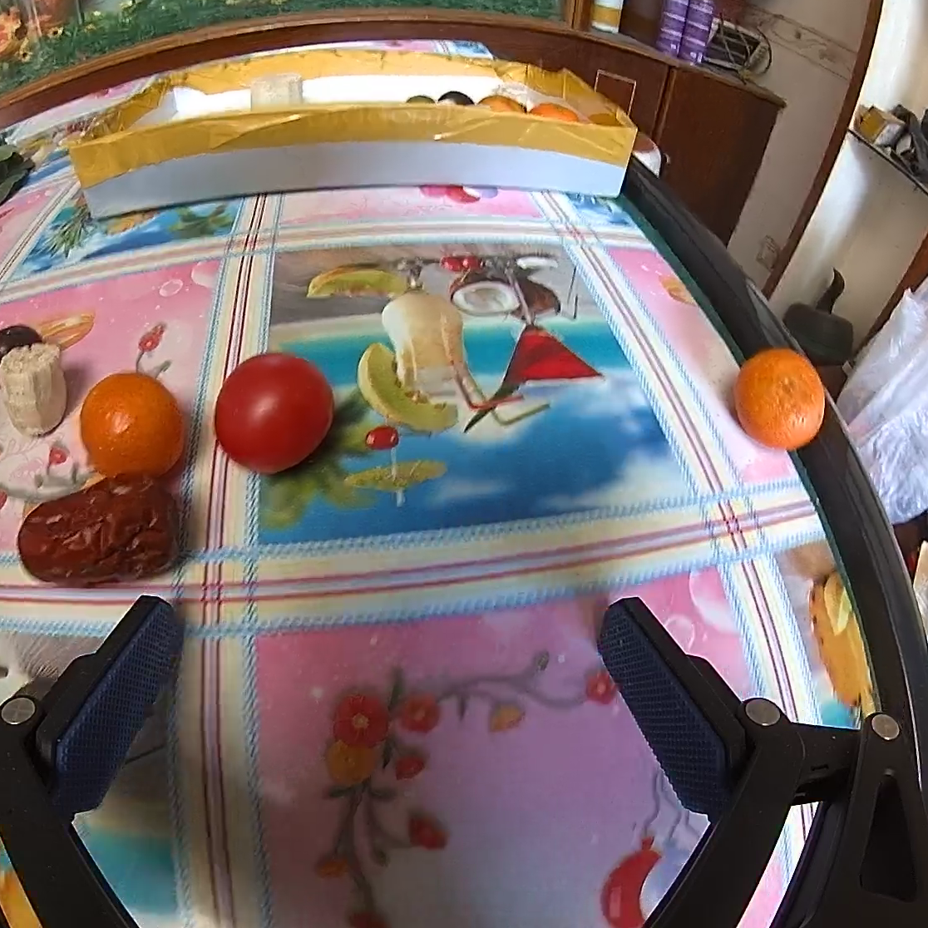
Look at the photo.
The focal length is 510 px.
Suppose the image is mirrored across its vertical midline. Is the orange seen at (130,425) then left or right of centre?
right

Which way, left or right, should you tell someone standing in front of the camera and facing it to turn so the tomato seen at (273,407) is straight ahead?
right

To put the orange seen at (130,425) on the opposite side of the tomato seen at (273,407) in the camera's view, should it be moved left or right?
right

